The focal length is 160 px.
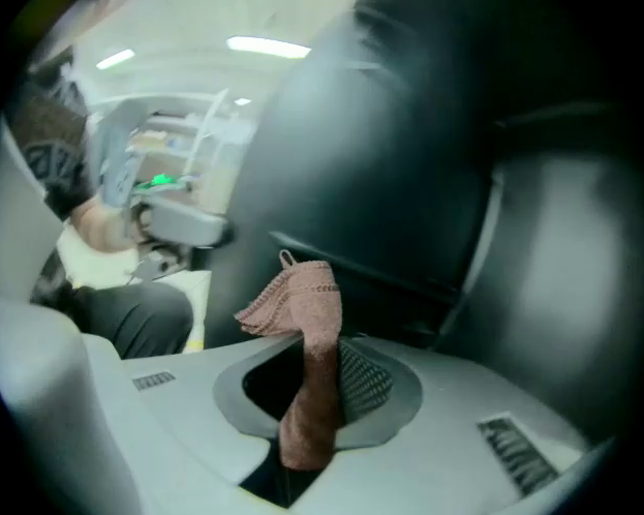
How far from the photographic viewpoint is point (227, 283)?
14.2 cm

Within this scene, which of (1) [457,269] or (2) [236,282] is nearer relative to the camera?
(2) [236,282]

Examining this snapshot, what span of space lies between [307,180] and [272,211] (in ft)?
0.14

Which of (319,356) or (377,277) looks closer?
(319,356)

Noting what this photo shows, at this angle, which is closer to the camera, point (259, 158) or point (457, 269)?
point (259, 158)

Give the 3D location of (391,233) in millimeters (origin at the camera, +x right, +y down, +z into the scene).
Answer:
(74, -26, 158)

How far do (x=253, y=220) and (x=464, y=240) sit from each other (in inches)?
10.58

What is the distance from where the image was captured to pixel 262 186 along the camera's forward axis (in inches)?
4.92

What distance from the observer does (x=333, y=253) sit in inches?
6.01

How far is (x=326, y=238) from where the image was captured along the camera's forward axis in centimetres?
14.8

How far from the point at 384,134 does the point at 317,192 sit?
3.74 inches

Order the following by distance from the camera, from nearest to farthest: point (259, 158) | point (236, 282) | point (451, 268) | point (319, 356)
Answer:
1. point (319, 356)
2. point (259, 158)
3. point (236, 282)
4. point (451, 268)

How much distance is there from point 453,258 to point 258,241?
24.4 centimetres

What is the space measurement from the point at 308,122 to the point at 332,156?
1.55 inches

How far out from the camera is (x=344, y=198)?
141 millimetres

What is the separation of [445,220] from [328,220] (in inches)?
5.97

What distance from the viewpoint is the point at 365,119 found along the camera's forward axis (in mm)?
122

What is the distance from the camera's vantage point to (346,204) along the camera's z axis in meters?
0.14

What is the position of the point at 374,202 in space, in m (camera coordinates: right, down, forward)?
(0.053, -0.055, 0.147)

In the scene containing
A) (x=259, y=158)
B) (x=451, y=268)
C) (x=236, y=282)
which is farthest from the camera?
(x=451, y=268)

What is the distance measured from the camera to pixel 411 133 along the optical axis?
13.2 cm

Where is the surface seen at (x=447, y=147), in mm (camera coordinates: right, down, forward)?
(159, -139, 141)

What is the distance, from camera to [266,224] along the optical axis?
0.14m
